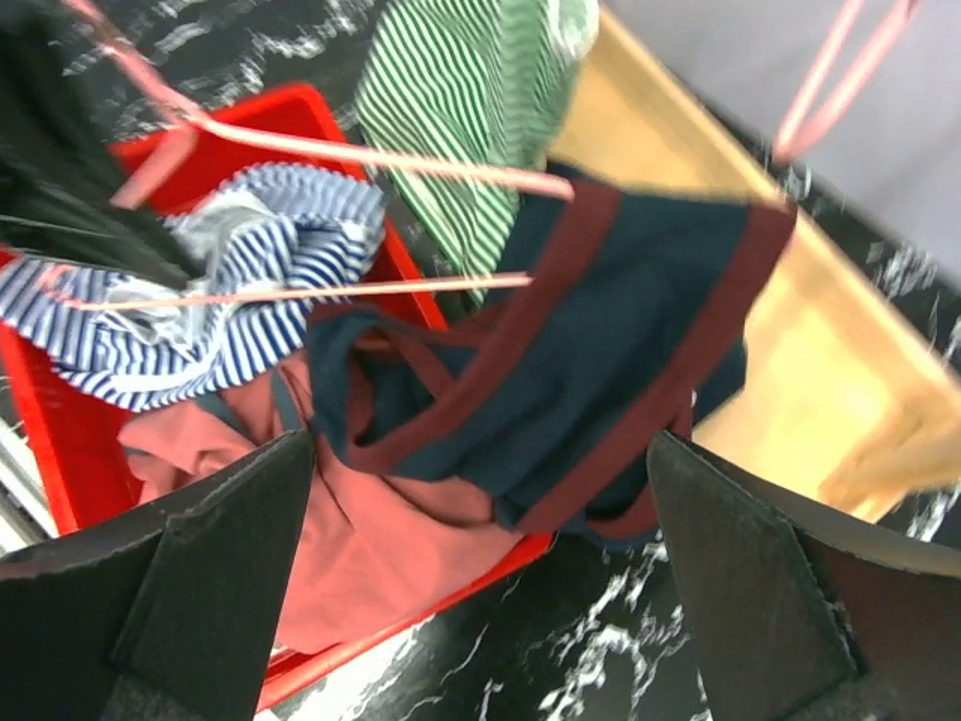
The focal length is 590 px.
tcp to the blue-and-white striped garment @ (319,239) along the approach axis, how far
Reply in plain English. Approximately 25.4 cm.
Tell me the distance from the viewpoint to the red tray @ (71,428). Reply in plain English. 42.1 cm, roughly.
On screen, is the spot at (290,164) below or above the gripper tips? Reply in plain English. The spot at (290,164) appears above the gripper tips in the picture.
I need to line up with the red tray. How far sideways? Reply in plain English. Looks like 29.8 cm left.
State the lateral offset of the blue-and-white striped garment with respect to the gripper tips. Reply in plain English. It's 11.5 cm left.
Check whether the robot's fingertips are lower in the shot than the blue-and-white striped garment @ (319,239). Yes.
